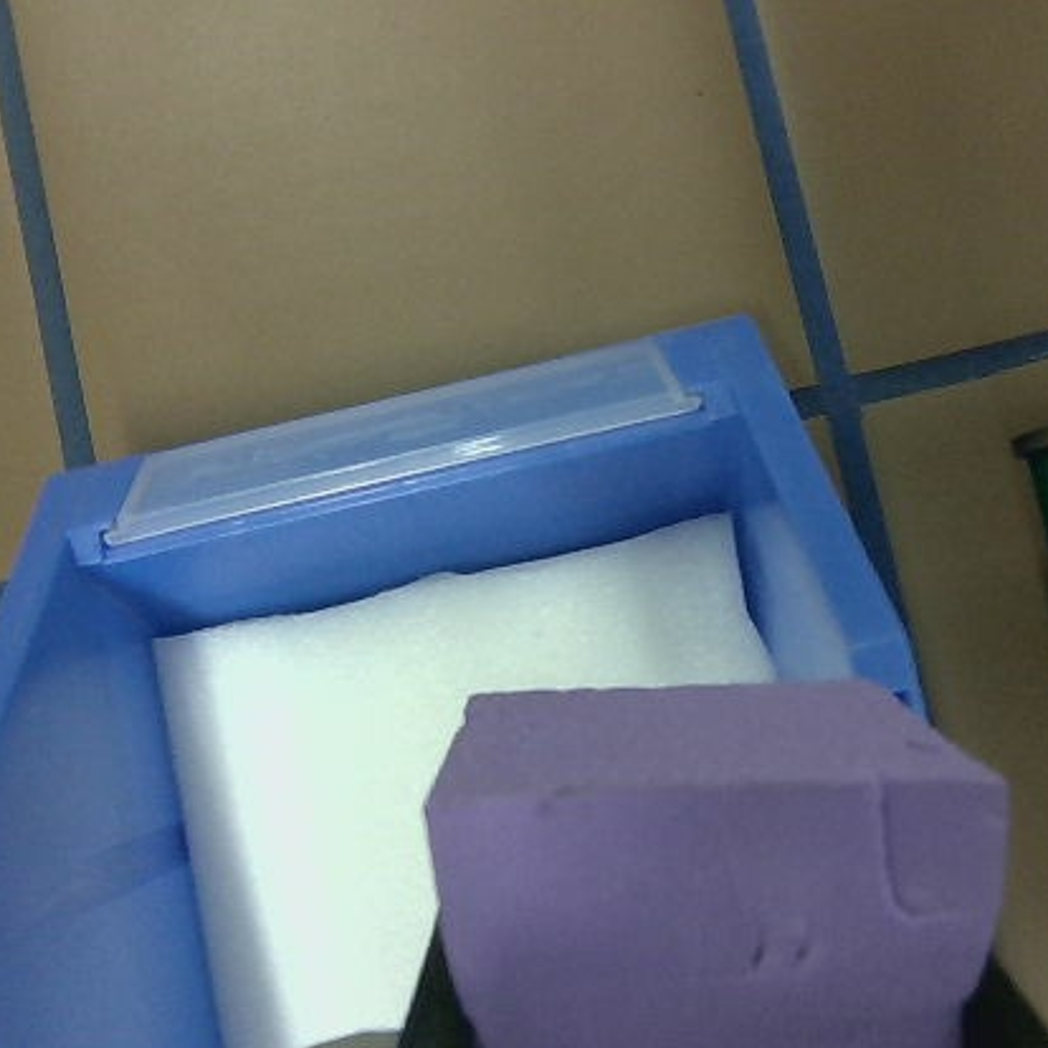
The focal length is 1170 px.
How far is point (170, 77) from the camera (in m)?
0.370
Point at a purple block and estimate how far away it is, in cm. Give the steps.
Pixel: (725, 894)
Endpoints: (441, 915), (996, 915)
Size in the image = 996 - 441 = 555 px
Real size: about 5.8 cm
Depth = focal length * real size / size in the image = 1170 * 5.8 / 555 = 12.2 cm
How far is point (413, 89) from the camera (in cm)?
37.0
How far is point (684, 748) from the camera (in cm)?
13.4
